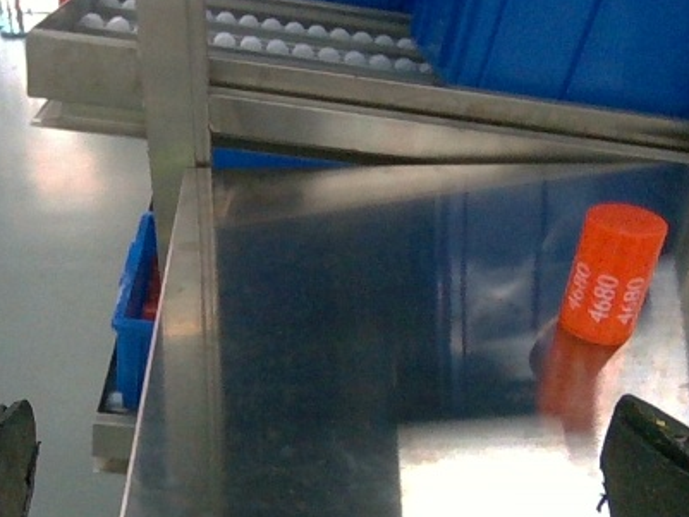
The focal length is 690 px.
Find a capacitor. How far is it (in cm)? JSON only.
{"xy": [614, 275], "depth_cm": 42.9}
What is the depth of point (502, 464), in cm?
36.4
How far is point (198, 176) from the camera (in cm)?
70.8
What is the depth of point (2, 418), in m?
0.09
